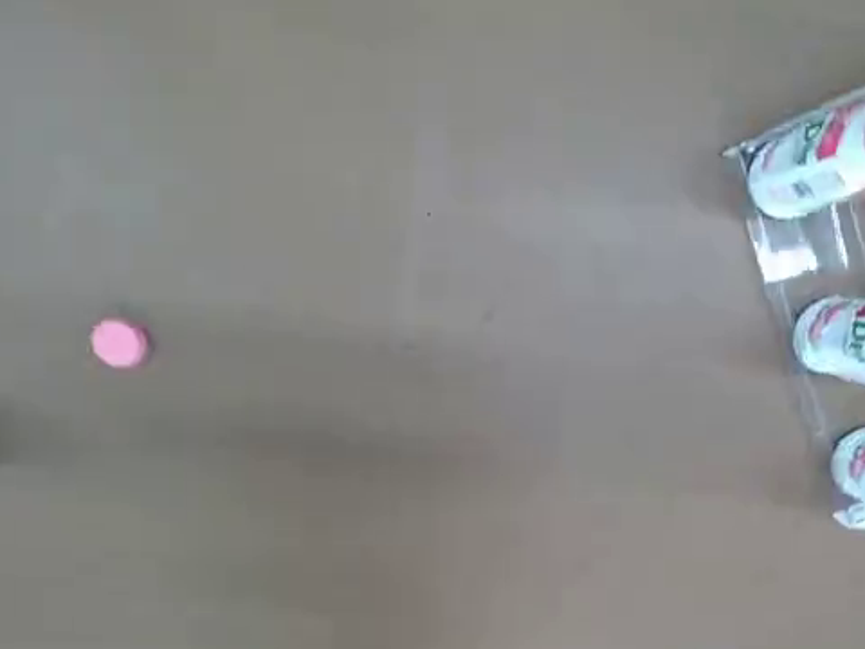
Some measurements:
The pink cap sits 23 inches from the camera.
Edge to edge, the pink cap spans 2 inches.
